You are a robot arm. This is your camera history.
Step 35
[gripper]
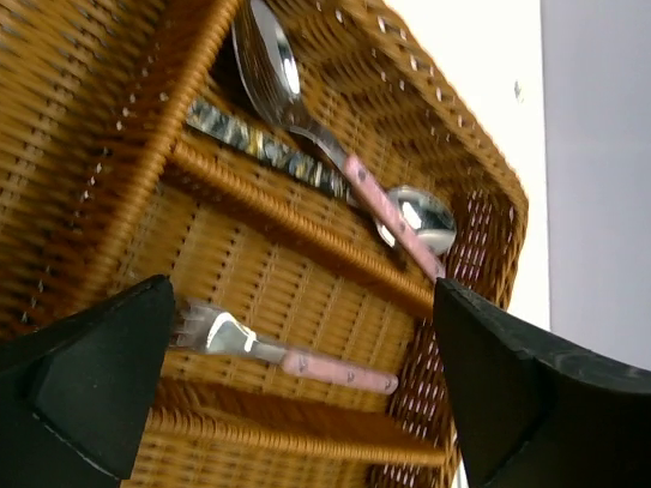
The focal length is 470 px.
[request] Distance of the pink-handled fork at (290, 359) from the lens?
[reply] 0.254 meters
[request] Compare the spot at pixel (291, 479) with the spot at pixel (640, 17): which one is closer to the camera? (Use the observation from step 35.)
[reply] The spot at pixel (291, 479)
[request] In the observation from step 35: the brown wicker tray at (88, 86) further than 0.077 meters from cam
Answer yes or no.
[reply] Yes
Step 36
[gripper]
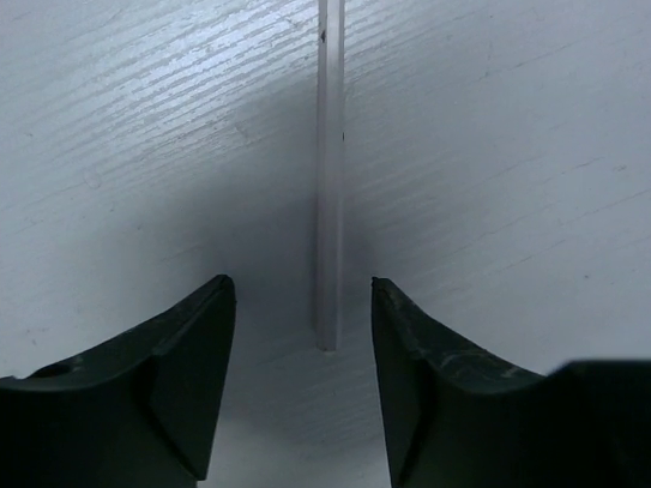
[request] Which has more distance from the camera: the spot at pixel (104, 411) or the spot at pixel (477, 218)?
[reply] The spot at pixel (477, 218)
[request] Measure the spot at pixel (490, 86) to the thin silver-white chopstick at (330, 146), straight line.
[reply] 0.051 meters
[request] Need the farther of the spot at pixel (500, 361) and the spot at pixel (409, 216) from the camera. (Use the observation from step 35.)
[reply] The spot at pixel (409, 216)
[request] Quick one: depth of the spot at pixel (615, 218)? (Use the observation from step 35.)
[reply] 0.489 meters
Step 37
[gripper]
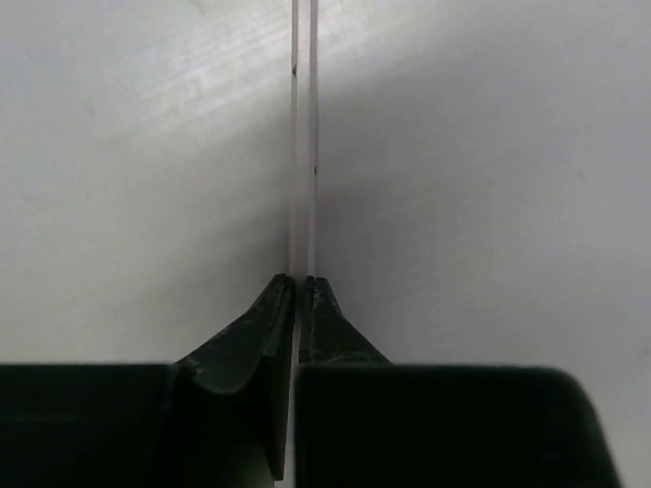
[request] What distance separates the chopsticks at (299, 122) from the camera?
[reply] 0.136 meters
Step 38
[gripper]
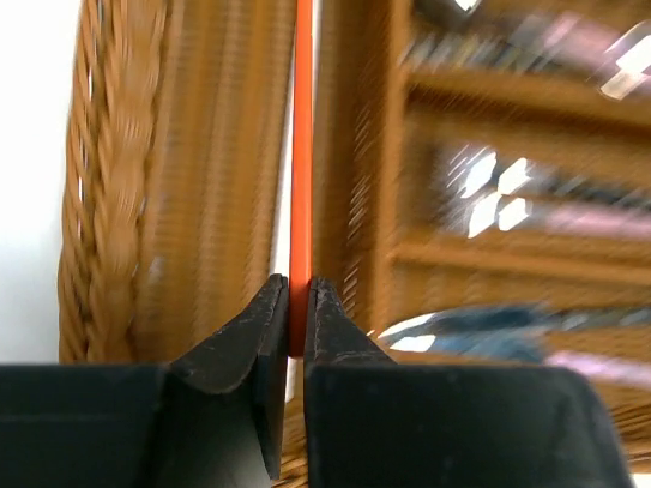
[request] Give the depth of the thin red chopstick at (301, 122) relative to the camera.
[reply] 0.144 meters
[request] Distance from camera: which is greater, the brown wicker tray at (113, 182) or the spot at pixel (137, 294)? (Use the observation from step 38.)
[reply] The spot at pixel (137, 294)
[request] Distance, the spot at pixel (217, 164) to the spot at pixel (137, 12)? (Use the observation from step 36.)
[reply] 0.046 meters
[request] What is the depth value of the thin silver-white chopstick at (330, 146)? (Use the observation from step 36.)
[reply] 0.141 meters
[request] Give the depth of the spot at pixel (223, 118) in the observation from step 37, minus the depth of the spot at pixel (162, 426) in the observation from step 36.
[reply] 0.052 meters
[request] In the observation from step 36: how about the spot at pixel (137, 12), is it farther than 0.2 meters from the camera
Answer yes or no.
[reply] No
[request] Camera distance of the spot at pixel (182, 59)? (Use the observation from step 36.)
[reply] 0.130 meters
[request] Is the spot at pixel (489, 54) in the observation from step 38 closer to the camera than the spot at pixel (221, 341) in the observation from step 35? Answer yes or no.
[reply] No
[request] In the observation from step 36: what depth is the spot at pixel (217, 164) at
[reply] 0.140 meters
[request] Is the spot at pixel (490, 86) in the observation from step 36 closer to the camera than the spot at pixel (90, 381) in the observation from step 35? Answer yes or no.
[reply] No
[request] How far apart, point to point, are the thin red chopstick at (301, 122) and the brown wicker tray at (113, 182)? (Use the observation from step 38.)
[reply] 0.092 meters
